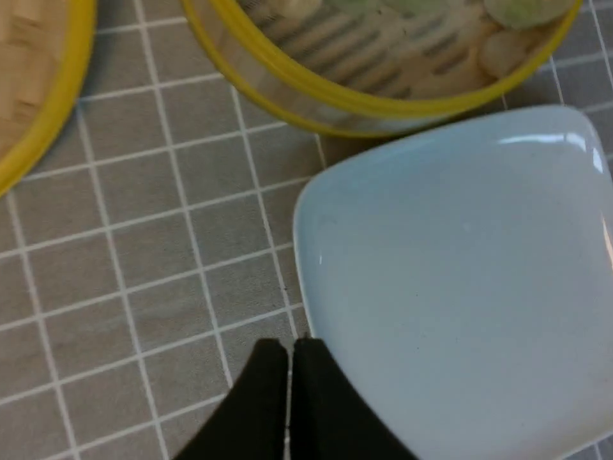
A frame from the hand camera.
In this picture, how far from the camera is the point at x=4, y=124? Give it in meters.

0.324 meters

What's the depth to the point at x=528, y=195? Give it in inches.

16.6 inches

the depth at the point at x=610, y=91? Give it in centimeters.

45.9 centimeters

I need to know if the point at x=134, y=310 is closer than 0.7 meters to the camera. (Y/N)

Y

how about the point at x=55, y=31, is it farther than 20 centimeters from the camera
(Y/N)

Y

